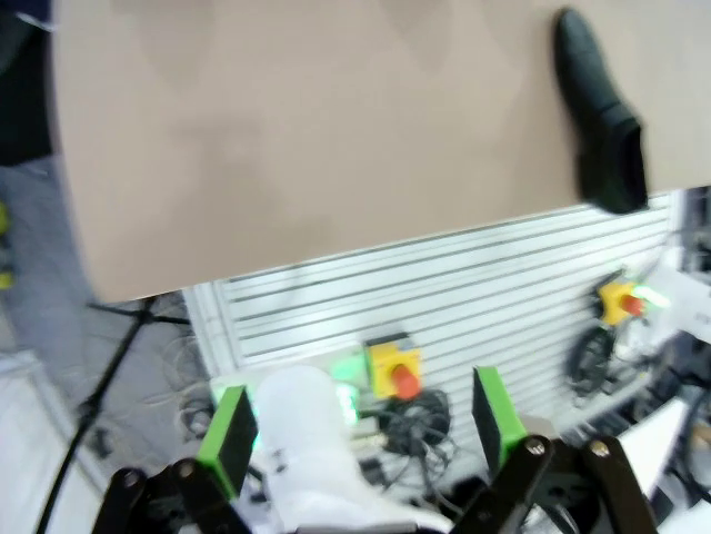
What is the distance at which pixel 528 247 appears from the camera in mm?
659

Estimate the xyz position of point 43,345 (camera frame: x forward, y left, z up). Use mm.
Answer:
(1201, 1213, -274)

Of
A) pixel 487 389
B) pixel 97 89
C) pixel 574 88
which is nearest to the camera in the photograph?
pixel 487 389

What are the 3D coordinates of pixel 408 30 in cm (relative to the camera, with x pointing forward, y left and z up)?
(36.8, -5.2, 25.5)

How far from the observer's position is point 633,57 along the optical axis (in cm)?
44.3

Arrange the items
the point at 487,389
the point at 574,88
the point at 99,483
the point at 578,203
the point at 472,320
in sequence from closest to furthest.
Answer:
the point at 487,389, the point at 574,88, the point at 578,203, the point at 472,320, the point at 99,483

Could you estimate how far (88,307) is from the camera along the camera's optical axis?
3.998 feet

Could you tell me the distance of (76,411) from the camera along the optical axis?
131.1cm

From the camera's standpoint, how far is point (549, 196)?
476 millimetres

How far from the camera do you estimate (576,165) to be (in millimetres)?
472

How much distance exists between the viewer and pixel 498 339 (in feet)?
2.322

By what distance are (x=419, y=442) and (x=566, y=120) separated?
1.932 ft

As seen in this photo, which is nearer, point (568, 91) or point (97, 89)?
point (97, 89)

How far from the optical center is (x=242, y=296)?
561 millimetres

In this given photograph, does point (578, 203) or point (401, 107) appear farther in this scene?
point (578, 203)

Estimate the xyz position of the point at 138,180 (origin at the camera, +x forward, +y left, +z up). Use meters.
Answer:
(0.349, 0.217, 0.092)

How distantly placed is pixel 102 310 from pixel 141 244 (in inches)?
44.23

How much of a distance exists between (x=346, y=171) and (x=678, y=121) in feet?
1.961

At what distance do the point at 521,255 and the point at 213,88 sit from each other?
54.7 cm

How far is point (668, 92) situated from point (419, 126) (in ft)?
1.581

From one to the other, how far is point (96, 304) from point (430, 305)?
1.202 m

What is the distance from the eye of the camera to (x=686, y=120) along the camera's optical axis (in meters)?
0.509

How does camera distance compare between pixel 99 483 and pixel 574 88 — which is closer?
pixel 574 88
